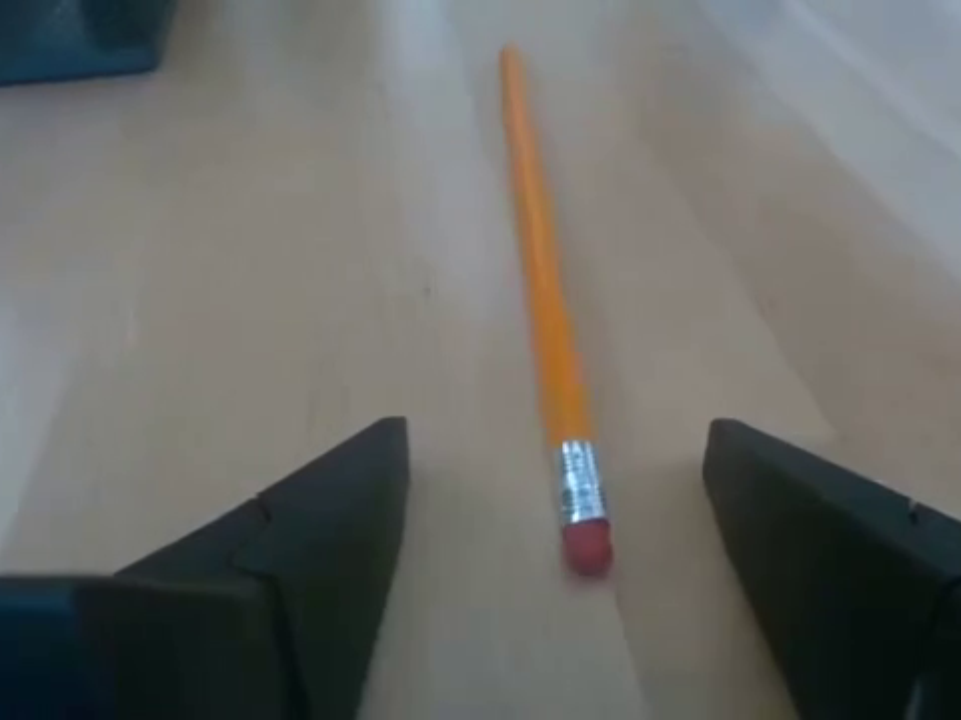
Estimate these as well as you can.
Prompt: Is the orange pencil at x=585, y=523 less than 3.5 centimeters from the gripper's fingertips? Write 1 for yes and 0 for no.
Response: 1

